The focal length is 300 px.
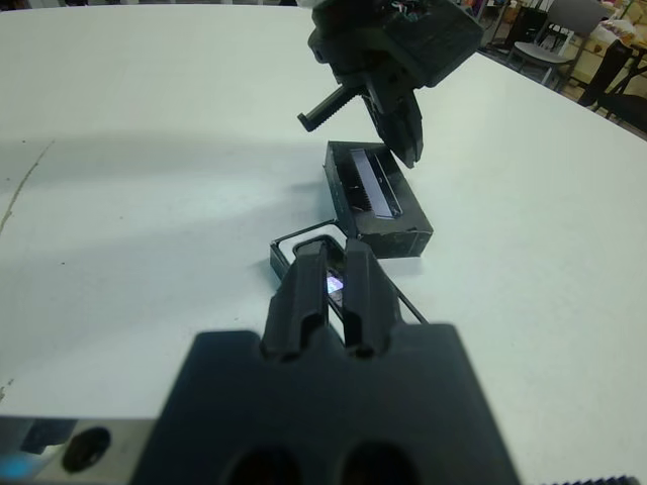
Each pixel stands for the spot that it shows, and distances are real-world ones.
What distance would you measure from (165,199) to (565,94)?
2.797 meters

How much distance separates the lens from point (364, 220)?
0.634ft

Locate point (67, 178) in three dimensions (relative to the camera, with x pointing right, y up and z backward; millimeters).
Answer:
(-195, 59, -216)

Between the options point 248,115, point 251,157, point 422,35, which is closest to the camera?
point 422,35

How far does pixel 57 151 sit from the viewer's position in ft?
0.766

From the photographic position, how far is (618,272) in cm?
23.7

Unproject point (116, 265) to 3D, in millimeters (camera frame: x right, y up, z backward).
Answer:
(-128, -3, -176)

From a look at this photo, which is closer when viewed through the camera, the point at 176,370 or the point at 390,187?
the point at 176,370

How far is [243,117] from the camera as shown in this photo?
308mm

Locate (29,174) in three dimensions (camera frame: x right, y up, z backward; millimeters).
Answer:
(-222, 62, -213)

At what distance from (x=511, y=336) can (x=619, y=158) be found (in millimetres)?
360

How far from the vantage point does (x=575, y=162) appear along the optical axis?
347mm

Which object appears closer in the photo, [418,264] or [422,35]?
[422,35]

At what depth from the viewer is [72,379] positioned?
135mm

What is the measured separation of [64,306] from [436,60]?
0.245 metres

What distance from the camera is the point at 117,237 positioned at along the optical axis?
18.9 centimetres

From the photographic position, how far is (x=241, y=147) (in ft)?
0.899

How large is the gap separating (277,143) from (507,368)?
258 millimetres

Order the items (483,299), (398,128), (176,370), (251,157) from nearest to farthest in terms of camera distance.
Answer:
(176,370) → (483,299) → (398,128) → (251,157)

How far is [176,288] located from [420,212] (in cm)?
16.1

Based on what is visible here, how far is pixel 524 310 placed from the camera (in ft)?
0.655

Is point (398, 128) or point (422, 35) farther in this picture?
point (398, 128)

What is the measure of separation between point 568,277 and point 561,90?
269.5cm
